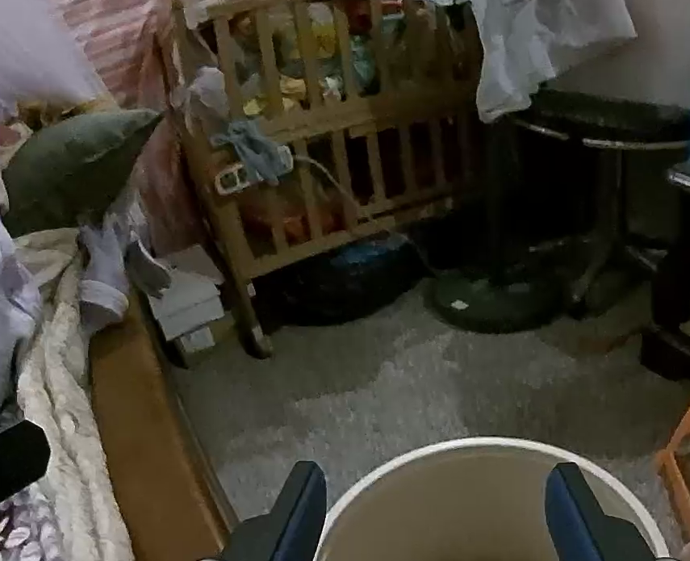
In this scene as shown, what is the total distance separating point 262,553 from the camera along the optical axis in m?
0.084

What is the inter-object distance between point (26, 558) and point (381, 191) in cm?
107.6

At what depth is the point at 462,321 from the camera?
3.788 ft

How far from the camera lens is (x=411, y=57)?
1107mm

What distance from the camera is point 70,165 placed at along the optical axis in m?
0.465

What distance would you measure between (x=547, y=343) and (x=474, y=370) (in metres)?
0.191

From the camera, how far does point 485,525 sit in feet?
1.337

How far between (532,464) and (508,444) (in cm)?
2.8

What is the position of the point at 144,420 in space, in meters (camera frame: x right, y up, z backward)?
(-0.168, -0.108, -0.374)

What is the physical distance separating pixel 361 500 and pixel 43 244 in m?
0.416

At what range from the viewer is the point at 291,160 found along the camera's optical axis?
104.5 cm

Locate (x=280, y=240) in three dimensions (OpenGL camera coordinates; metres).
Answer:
(-0.150, 0.092, -1.146)

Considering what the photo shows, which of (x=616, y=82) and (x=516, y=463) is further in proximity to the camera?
(x=616, y=82)

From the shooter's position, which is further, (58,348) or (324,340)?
(324,340)

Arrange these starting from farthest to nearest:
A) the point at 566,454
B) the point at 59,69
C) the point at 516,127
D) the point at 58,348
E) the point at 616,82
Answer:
the point at 516,127 > the point at 616,82 > the point at 59,69 > the point at 58,348 > the point at 566,454

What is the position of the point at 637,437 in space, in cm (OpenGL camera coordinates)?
(53.0, -27.8, -76.0)

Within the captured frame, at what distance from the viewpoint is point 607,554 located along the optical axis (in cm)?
7.3

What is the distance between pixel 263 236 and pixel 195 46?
0.464m

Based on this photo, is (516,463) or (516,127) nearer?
(516,463)

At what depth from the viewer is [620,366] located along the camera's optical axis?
93.3 cm

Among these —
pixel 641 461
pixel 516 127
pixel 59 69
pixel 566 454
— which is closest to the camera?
pixel 566 454

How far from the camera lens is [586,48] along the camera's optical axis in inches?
34.72

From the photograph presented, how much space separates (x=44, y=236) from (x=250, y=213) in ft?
2.137
